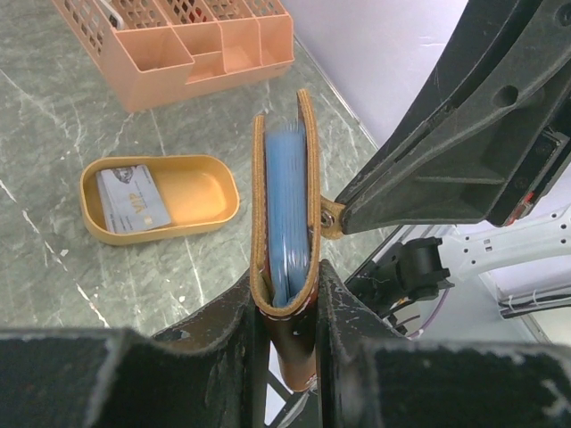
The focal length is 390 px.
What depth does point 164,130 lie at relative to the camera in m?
0.58

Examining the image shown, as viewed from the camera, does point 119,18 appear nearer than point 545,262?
Yes

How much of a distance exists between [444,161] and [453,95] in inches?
1.07

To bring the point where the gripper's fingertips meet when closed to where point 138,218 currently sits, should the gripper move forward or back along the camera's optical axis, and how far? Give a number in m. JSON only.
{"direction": "forward", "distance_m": 0.332}

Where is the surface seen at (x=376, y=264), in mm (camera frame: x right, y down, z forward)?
(163, 89, 674)

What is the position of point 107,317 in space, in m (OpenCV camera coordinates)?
(-0.200, 0.117, 0.447)

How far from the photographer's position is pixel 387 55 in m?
0.77

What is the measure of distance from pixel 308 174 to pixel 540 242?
18.69 inches

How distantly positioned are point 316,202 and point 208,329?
1.88 inches

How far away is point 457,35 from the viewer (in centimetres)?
15.6

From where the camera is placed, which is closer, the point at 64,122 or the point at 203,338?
the point at 203,338

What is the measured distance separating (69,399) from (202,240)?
20.38 inches

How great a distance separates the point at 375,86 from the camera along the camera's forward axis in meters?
0.81

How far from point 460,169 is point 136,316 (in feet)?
1.35

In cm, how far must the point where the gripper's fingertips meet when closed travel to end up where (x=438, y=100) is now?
8.9

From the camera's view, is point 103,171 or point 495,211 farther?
point 103,171

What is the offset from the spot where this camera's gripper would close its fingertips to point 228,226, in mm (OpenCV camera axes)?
(-86, 0, 418)

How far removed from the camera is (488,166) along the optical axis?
170 millimetres

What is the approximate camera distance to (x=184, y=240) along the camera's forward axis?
527 mm

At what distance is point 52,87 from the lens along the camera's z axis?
0.52 meters

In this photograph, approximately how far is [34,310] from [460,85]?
0.45 m

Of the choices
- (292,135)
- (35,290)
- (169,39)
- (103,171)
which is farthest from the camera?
(169,39)

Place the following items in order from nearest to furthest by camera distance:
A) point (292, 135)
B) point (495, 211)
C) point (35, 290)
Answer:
point (292, 135) < point (495, 211) < point (35, 290)

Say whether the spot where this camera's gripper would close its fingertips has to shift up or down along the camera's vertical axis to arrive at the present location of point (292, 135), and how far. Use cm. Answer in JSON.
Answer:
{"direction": "up", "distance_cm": 4.2}

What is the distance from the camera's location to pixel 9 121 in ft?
1.57

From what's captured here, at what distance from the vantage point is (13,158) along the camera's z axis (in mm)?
466

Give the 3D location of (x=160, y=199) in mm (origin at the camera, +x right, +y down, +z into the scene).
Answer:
(-159, -19, 503)
